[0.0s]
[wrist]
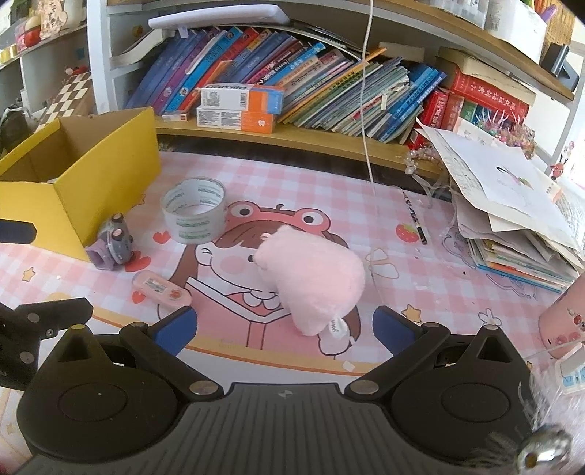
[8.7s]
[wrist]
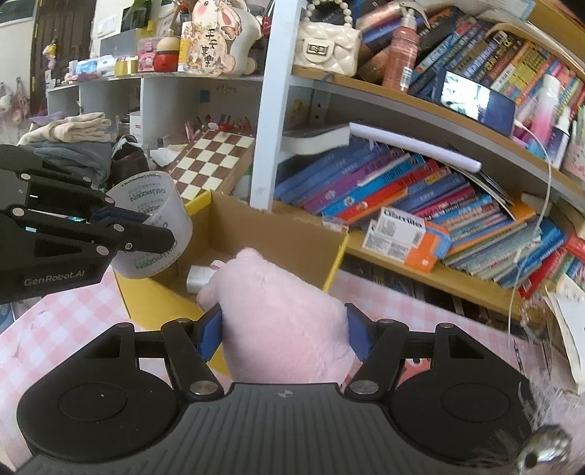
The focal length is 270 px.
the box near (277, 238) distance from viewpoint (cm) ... 42.5
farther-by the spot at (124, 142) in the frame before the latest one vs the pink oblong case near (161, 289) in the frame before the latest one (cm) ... 5.2
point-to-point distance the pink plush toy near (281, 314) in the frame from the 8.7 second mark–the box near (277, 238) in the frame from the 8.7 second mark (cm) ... 31.3
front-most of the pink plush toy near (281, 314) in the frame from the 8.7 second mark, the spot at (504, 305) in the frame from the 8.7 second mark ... pink plush toy near (281, 314) in the frame from the 8.7 second mark
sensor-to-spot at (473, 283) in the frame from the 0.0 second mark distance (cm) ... 30.9
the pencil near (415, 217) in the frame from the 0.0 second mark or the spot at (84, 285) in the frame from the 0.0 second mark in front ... spot at (84, 285) in the frame from the 0.0 second mark
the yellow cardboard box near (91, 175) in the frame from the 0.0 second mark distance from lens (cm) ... 24.6
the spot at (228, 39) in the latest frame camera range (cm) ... 35.9
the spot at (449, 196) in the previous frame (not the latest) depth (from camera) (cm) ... 44.4
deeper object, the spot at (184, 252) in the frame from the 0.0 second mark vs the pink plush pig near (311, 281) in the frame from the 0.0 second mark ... spot at (184, 252) in the frame from the 0.0 second mark
